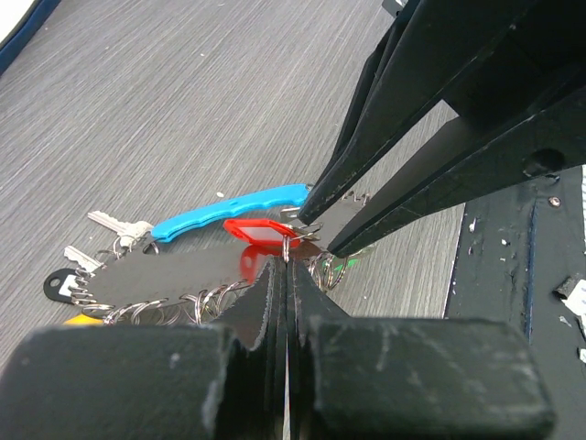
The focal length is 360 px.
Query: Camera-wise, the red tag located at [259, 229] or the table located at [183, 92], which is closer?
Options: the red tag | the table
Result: the red tag
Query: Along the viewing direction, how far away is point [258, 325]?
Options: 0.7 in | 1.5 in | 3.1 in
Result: 3.1 in
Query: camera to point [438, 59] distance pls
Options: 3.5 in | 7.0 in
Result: 3.5 in
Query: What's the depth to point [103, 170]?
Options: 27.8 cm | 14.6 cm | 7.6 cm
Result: 27.8 cm
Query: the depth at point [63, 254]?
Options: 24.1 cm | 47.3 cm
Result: 24.1 cm
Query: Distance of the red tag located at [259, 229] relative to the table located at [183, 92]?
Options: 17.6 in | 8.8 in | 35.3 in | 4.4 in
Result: 8.8 in
